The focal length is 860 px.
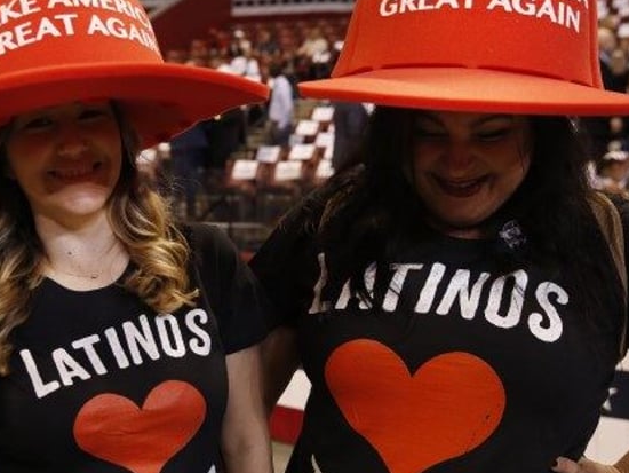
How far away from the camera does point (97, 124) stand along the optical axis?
1.33 meters

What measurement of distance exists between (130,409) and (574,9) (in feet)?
2.78

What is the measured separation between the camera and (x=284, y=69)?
13.3 metres

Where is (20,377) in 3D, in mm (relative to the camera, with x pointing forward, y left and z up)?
(1251, 428, -204)

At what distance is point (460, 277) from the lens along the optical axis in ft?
3.99

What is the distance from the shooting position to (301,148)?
382 inches

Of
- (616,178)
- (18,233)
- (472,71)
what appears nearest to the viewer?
(472,71)

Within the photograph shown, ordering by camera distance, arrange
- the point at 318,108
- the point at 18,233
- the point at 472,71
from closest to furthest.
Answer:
the point at 472,71 < the point at 18,233 < the point at 318,108

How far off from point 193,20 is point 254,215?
11392 millimetres

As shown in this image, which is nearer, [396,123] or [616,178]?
[396,123]

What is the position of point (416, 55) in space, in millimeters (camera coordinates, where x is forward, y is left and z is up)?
(1172, -138, 243)

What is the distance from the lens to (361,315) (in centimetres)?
124

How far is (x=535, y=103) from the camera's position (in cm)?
106

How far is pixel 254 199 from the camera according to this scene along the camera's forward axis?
8.64 meters

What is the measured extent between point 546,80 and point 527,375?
39cm

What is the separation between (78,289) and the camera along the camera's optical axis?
1.34 m

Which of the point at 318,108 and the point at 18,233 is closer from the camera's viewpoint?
the point at 18,233

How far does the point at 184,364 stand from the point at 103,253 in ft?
0.74

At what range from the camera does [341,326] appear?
1.25 metres

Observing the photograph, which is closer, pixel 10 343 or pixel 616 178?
pixel 10 343

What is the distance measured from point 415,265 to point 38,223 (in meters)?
0.60

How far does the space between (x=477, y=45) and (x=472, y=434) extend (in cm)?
52

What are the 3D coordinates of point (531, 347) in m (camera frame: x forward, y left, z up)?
(1.17, -0.29, -0.15)
